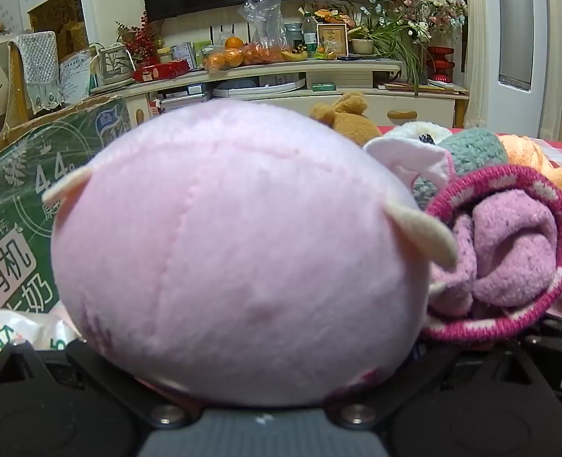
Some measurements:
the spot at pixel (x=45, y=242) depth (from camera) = 16cm
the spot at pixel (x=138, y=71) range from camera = 116cm
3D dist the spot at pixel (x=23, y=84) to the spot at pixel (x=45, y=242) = 142cm
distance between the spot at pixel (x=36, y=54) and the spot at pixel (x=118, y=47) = 41cm
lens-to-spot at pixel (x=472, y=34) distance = 102cm
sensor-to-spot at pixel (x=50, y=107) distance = 116cm
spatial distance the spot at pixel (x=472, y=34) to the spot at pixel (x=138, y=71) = 144cm
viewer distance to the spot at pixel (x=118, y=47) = 116cm
